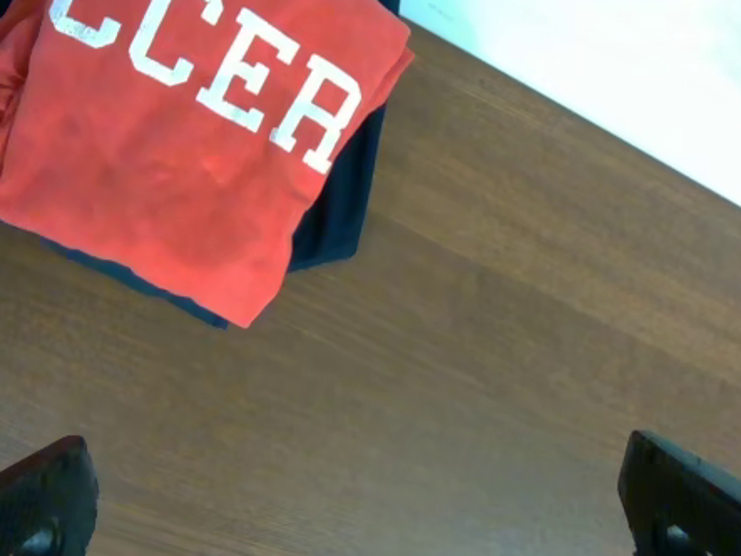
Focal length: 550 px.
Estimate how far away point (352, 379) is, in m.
0.388
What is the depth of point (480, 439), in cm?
40.7
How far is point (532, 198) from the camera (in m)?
0.432
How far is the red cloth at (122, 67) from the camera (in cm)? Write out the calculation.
Actual size: about 17.6 cm
Edges: (13, 4), (321, 182)
Apparent size = sqrt((321 - 13)^2 + (182 - 4)^2) = 356 px
Distance from the camera = focal length * actual size / apparent size = 550 * 17.6 / 356 = 27.2 cm
